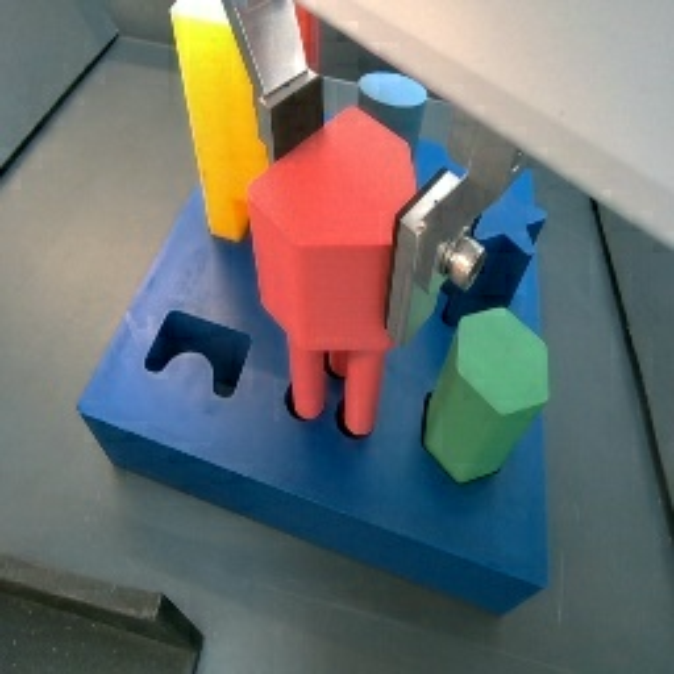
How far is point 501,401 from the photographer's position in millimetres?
157

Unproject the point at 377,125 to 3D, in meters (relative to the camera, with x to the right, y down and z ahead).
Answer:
(0.017, -0.057, 0.147)

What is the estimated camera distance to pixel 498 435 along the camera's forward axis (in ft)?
0.55

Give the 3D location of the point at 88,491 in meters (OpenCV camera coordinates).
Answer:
(-0.138, 0.066, 0.233)

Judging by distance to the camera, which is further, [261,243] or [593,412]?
[593,412]

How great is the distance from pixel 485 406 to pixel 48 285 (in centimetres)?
30.5

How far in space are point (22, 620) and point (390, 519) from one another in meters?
0.18

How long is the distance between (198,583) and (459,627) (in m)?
0.14

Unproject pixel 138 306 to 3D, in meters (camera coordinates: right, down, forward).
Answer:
(-0.108, -0.013, 0.231)

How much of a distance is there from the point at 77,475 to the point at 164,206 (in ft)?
0.58

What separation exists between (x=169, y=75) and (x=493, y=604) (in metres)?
0.46

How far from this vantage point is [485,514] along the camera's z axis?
188 millimetres

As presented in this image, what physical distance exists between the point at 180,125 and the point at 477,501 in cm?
36.3

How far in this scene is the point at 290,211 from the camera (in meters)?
0.12

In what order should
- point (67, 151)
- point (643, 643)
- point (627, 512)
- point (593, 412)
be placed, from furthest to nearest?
point (67, 151), point (593, 412), point (627, 512), point (643, 643)

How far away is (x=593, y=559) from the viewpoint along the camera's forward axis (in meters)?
0.23

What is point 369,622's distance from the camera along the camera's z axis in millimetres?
210

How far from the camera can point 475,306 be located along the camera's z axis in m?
0.23

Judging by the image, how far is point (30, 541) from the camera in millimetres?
219

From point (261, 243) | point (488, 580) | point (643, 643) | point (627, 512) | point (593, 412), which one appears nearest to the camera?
point (261, 243)

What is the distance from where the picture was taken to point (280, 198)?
12.7cm

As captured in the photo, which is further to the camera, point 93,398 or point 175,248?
point 175,248

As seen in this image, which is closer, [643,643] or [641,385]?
[643,643]
